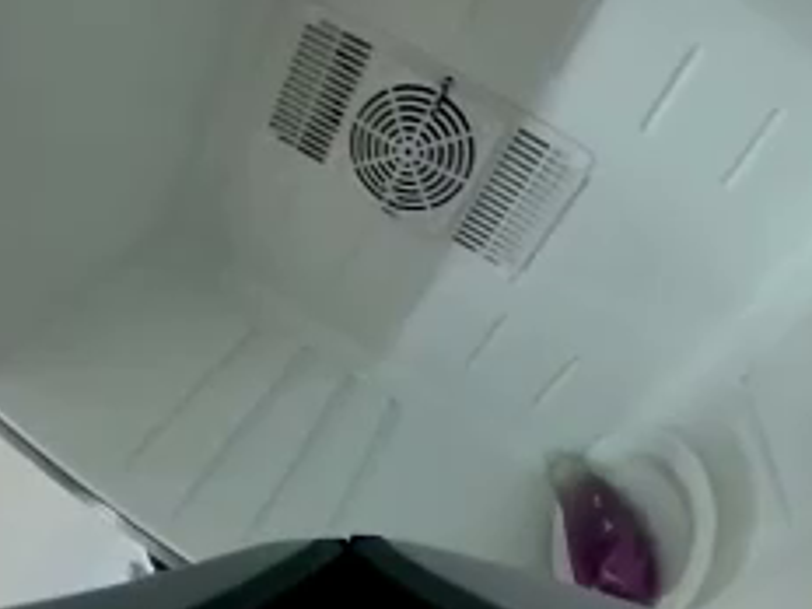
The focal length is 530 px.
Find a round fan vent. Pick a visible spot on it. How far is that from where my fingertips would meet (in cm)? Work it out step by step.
Where the fingertips would meet: pixel (325, 545), depth ≈ 10.7 cm
Round fan vent: pixel (425, 141), depth ≈ 33.2 cm
Forward = object depth − fingertip depth = 33.2 − 10.7 = 22.5 cm
Right of the fingertips ≈ 5.0 cm
Down from the fingertips ≈ -15.3 cm
Total distance = √(forward² + right² + down²) = √(22.5² + 5.0² + (-15.3)²) = 27.7 cm
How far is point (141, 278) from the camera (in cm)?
37.6
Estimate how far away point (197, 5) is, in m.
0.265
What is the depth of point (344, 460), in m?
0.357
